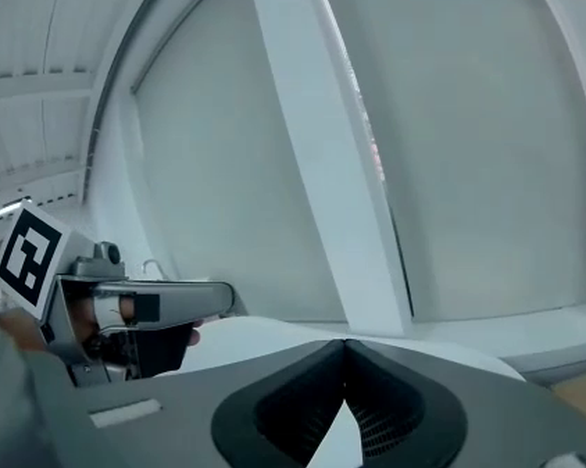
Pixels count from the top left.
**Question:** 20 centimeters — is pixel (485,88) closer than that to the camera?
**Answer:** no

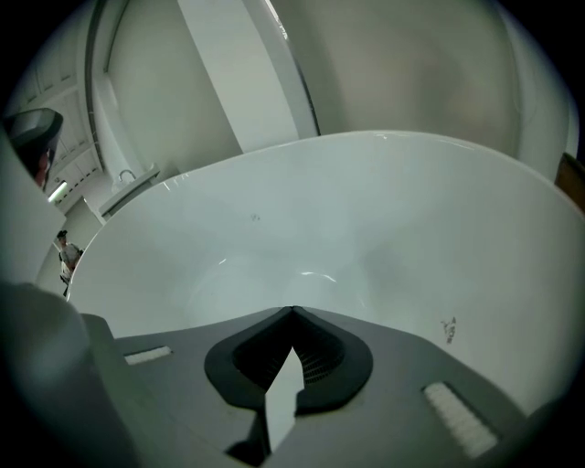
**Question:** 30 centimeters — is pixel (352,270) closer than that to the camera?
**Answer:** no

